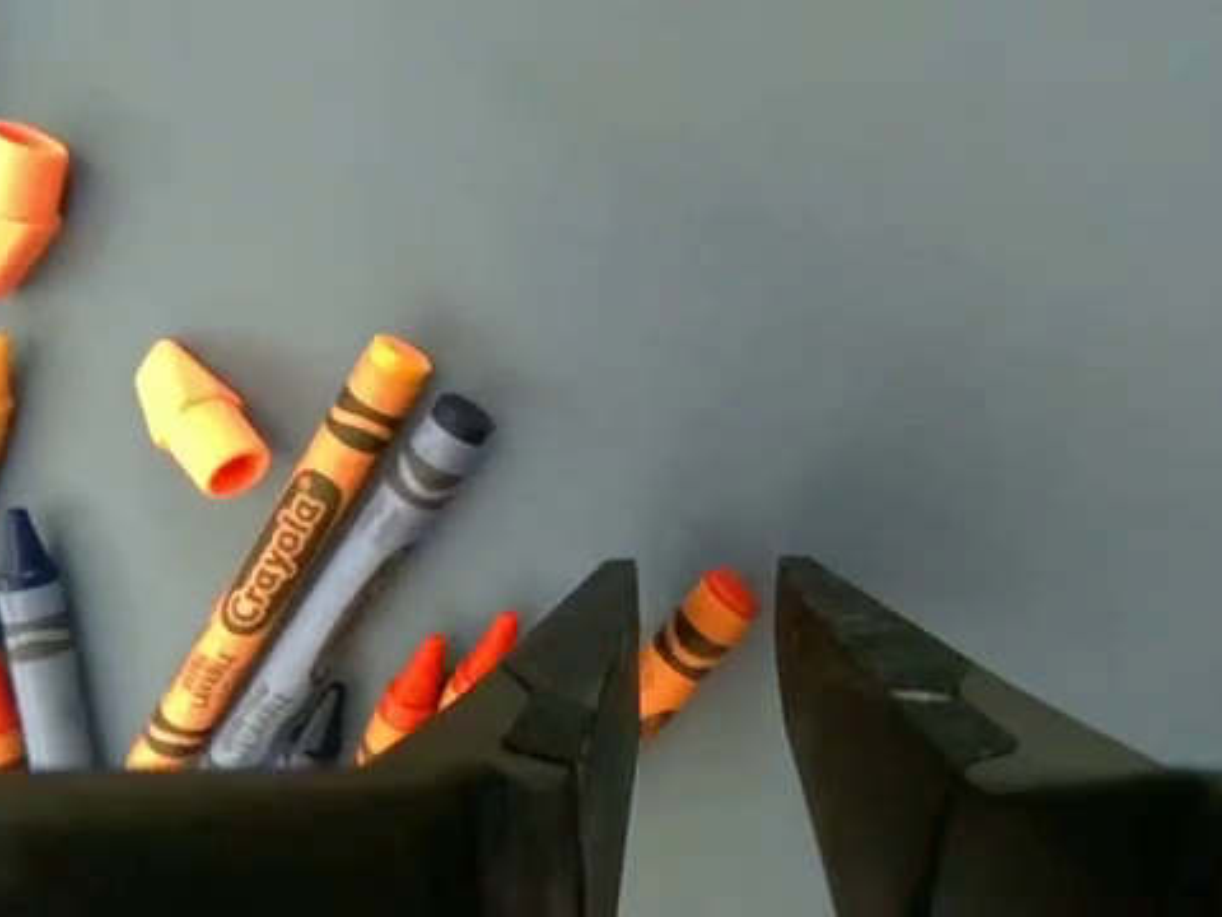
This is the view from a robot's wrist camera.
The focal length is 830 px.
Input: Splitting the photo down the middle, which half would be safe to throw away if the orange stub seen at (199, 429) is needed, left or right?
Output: right
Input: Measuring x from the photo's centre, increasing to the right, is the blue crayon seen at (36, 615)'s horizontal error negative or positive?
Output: negative
